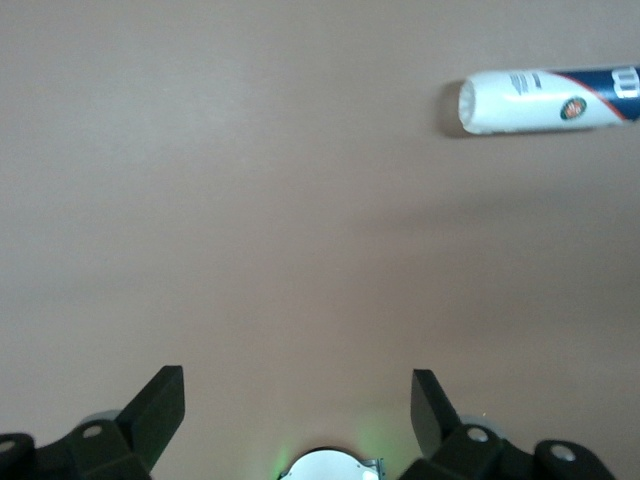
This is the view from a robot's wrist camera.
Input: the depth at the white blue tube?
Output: roughly 462 millimeters
